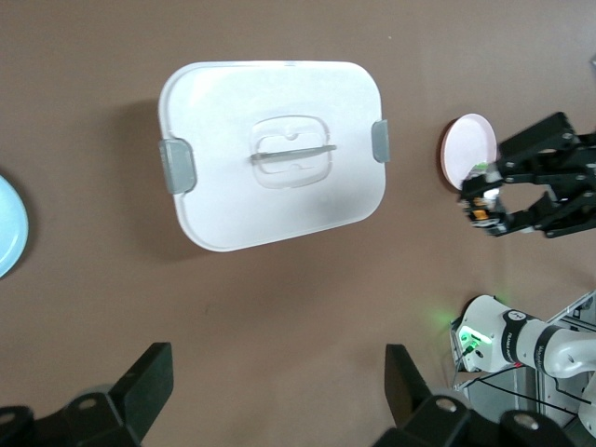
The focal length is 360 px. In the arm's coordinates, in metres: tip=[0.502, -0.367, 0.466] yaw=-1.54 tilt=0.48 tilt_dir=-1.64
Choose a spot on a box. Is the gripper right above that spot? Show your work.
Box: pixel (270, 153)
Going straight down, the gripper lands at: (161, 234)
Error right in the picture ≈ 0.126 m
Error up in the picture ≈ 0.118 m
Picture right, in the arm's axes = (cos(yaw), sin(yaw)) = (cos(-1.54), sin(-1.54)) = (0.031, -1.000)
Picture up, in the arm's axes = (-sin(yaw), cos(yaw)) = (1.000, 0.031)
Move = error right · picture right + error up · picture up = 0.126 · (0.031, -1.000) + 0.118 · (1.000, 0.031) = (0.122, -0.122) m
Goal = tip + move = (0.502, -0.367) + (0.122, -0.122) = (0.624, -0.489) m
Distance to move = √(0.122² + (-0.122)²) = 0.173 m
Lined up (within 0.02 m)? 0.173 ≥ 0.02, so no
